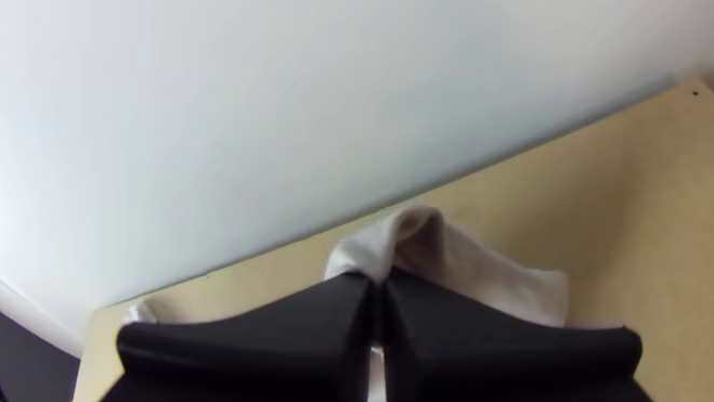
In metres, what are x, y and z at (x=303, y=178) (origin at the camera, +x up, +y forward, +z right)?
(0.026, 0.424, -0.061)

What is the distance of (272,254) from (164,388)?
0.448 m

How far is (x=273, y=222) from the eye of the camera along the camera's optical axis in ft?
1.568

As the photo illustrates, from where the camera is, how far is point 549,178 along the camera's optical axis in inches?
12.42

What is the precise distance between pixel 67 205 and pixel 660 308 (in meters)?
0.712

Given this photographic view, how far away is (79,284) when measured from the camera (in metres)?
0.612

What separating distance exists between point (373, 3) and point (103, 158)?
1.208 feet

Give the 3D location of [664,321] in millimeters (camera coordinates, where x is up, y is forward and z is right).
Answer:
(-92, 189, 218)

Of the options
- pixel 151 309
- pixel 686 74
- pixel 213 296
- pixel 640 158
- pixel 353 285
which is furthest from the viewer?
pixel 151 309

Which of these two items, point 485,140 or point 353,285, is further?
point 485,140

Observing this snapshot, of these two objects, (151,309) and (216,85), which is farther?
(151,309)

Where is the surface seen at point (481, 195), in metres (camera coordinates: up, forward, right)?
(0.004, 0.349, 0.121)

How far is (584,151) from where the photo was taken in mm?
307

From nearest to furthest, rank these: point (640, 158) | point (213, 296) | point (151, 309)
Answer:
point (640, 158) < point (213, 296) < point (151, 309)

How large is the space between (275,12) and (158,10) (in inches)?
4.41

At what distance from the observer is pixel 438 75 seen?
1.094 ft

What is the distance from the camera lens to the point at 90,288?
62.0 centimetres

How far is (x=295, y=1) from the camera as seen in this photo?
0.278 m

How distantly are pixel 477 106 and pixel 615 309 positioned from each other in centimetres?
23.8

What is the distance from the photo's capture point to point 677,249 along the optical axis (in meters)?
0.207

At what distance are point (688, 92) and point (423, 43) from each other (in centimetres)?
28.9

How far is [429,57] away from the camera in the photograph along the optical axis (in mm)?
320

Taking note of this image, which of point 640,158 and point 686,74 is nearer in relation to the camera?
point 640,158
